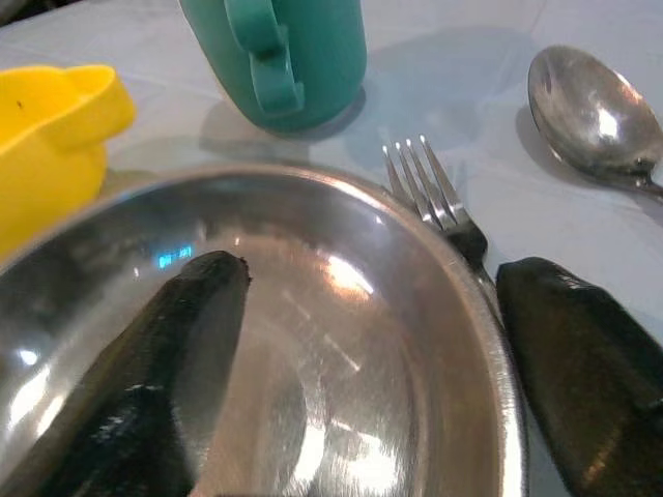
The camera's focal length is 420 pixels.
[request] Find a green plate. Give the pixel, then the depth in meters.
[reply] Not in view
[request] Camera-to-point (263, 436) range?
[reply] Approximately 0.118 m
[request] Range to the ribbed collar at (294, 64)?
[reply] No ribbed collar visible
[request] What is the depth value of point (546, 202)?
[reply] Approximately 0.152 m
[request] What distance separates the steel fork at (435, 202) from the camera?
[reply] Approximately 0.155 m
